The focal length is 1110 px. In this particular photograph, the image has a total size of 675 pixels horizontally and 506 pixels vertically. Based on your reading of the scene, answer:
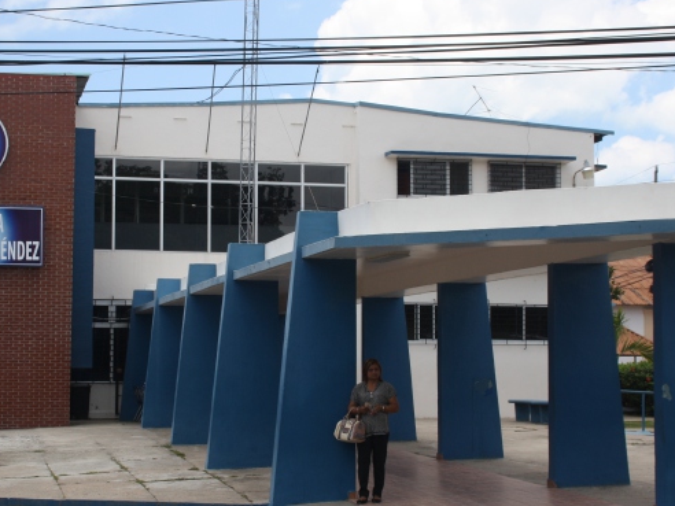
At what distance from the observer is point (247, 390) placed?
1694cm

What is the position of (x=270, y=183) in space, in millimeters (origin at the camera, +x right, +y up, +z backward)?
(-1786, 1877, -29783)

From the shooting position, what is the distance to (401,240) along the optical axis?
11808 millimetres

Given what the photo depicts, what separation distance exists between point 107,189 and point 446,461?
1446 centimetres

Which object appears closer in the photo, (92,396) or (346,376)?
(346,376)

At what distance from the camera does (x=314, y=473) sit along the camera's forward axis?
13.1 m

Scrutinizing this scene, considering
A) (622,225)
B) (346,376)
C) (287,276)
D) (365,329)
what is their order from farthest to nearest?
(365,329), (287,276), (346,376), (622,225)

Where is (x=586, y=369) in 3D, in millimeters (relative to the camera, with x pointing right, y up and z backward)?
(3258, -1528, -14674)

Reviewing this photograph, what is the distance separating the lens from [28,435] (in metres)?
23.3

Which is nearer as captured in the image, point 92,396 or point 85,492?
point 85,492

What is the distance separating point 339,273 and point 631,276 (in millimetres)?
45147

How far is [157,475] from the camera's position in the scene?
16.4 metres

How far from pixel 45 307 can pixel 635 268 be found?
3829cm

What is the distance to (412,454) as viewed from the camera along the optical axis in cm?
1891

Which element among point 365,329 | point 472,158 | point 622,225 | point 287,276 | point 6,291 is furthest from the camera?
point 472,158

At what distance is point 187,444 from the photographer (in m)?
20.7

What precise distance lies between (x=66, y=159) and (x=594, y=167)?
15.0 meters

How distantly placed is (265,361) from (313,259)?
13.0 ft

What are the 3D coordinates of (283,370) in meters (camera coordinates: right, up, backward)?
(-0.65, -1.42, -13.34)

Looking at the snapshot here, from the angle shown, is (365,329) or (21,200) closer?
(365,329)

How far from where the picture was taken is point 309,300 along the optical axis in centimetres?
1336

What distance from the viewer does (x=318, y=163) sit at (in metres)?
30.0

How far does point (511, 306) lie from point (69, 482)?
17.8m
